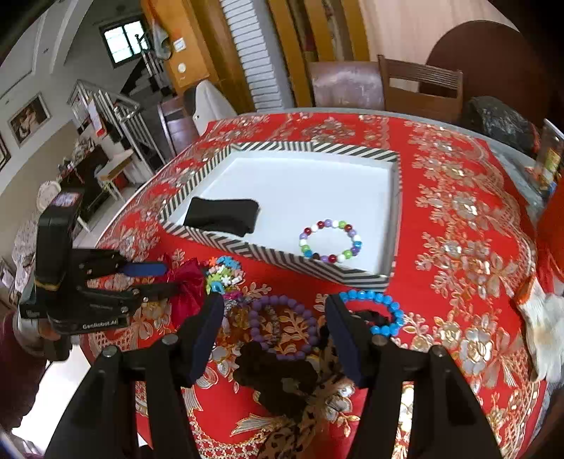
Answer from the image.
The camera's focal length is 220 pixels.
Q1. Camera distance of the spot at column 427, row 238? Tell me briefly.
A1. About 21.4 centimeters from the camera.

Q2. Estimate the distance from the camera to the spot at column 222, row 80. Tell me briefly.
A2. Estimated at 97.3 centimeters.

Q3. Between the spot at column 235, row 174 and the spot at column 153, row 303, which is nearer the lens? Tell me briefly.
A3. The spot at column 153, row 303, I think.

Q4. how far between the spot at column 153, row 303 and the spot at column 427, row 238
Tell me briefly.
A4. Roughly 36.1 centimeters.

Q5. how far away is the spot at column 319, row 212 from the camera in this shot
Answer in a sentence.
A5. It's roughly 27.9 centimeters from the lens.

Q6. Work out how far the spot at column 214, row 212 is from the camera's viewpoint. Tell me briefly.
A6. Around 28.4 centimeters.

